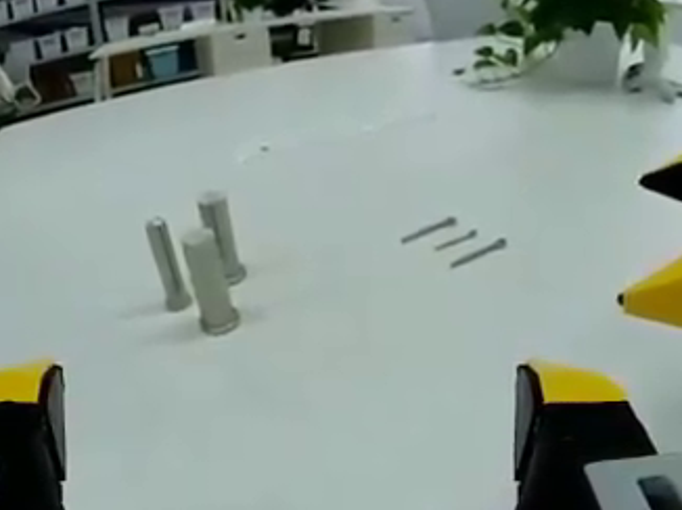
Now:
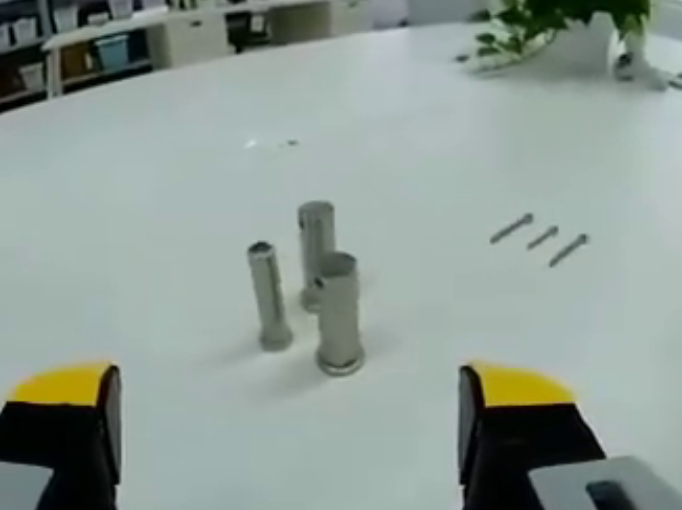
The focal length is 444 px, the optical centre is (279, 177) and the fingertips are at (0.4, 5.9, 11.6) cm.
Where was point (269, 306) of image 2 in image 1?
[169, 275]
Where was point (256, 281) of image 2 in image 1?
[156, 254]
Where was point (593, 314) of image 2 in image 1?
[477, 315]
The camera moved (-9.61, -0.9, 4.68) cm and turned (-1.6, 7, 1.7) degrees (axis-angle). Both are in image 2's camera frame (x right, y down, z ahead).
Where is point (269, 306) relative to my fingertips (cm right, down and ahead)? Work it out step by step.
In image 1: (169, 275)
Lens distortion: small
With the camera's turn undone = (169, 275) rotated by (1.6, -7, -1.7) degrees = (113, 270)
Disparity in x = 113 - 269 = -156 px
Pixels from centre = 113 - 279 = -166 px
Depth = (focal length * move right - pixels from centre * move ahead) / disparity = (444 * (-9.61) - (-166) * 4.68) / (-156) = (-4266.84 - (-776.88)) / (-156) = -3489.96 / (-156) = 22.4 cm
Right of the camera ~ -0.5 cm
Down from the camera ~ 6.7 cm
From the fingertips = (right, down, depth) - fingertips = (-0.5, 6.7, 22.4) - (0.4, 5.9, 11.6) = (-0.9, 0.8, 10.8) cm
Between the fingers? no
